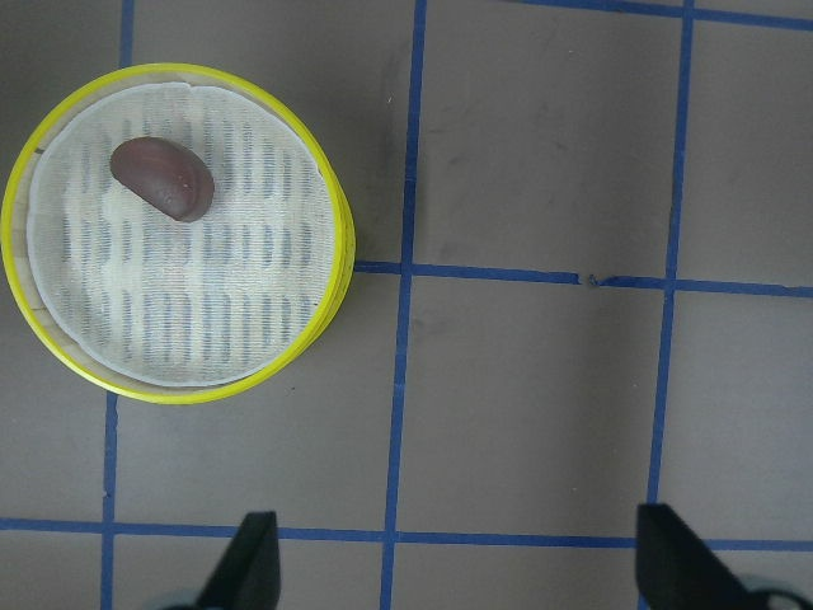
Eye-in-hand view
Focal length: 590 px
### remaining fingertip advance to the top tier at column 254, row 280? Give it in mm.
265 millimetres

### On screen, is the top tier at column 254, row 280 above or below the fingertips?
above

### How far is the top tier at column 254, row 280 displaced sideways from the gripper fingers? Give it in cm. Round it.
12 centimetres to the left

